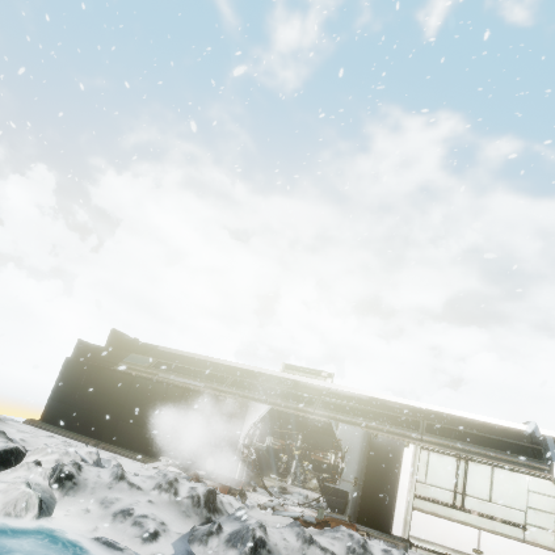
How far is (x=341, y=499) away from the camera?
19.5 m

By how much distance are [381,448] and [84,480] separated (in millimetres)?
8747

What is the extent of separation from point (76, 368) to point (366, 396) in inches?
473

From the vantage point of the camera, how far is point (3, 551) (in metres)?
7.07

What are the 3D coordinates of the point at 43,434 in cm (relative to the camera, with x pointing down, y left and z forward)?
(571, 833, 1439)

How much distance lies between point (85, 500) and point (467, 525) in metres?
10.3

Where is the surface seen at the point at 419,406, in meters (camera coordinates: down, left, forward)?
(5.15, -5.49, 16.31)

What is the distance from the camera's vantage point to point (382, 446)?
43.6 ft

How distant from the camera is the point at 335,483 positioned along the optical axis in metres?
12.6

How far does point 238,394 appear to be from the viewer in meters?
15.5

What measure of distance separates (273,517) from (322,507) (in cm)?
250

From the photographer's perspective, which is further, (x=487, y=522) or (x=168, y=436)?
(x=168, y=436)

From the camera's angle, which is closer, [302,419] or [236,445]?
[236,445]

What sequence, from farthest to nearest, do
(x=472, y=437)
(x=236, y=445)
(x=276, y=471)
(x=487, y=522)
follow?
1. (x=276, y=471)
2. (x=472, y=437)
3. (x=236, y=445)
4. (x=487, y=522)

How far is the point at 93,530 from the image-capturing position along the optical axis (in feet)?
27.4

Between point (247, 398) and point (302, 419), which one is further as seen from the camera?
point (302, 419)

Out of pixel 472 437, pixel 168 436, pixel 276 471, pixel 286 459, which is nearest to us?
pixel 168 436

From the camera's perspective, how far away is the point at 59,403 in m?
16.6

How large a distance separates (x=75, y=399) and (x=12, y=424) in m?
2.39

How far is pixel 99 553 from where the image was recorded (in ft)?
25.0

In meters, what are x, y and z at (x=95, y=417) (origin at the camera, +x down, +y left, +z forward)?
(5.63, 7.19, 15.99)

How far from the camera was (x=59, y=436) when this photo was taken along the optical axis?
15.0m

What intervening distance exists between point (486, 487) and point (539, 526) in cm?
152
